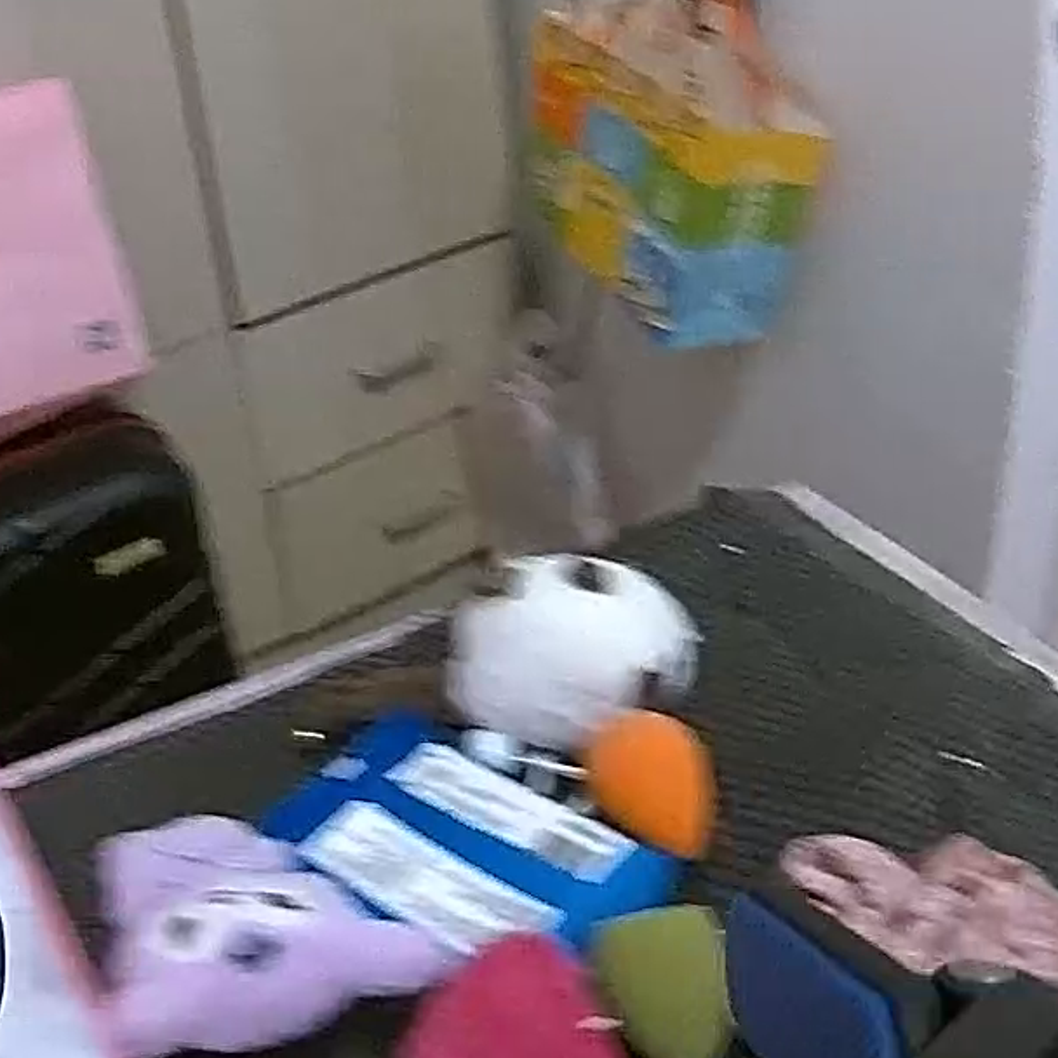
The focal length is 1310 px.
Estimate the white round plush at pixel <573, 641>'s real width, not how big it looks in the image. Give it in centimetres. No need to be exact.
9cm

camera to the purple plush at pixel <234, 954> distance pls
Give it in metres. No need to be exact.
0.38m

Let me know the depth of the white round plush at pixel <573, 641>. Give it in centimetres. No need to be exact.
45cm

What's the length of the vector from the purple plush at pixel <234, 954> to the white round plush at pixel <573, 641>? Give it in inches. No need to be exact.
6in

